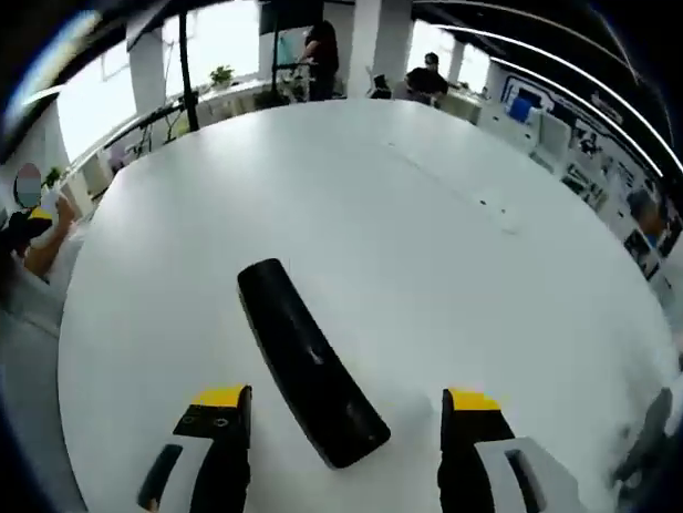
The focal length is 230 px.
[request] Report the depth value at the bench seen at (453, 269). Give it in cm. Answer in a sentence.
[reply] The z-distance from the camera to the bench seen at (453, 269) is 19.5 centimetres.
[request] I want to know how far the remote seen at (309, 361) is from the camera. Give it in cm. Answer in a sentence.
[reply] The distance between the lens and the remote seen at (309, 361) is 12.3 centimetres.
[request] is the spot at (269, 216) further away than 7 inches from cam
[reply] yes
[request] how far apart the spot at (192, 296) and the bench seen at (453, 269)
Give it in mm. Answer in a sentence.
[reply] Measured point to point, the spot at (192, 296) and the bench seen at (453, 269) are 231 millimetres apart.
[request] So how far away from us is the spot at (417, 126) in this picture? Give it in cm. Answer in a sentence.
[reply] In this image, the depth of the spot at (417, 126) is roughly 52.4 centimetres.
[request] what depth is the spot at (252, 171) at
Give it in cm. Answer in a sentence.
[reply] Along the camera's viewing axis, the spot at (252, 171) is 31.0 centimetres out.
